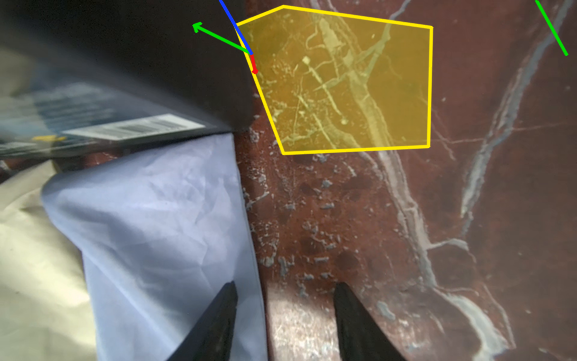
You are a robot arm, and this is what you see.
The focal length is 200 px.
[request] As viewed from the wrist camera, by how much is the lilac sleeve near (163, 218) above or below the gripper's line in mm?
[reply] Up by 33 mm
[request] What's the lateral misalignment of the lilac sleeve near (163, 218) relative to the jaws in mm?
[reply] Left by 54 mm
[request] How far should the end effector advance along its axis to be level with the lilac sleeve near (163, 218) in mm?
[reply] 9 mm
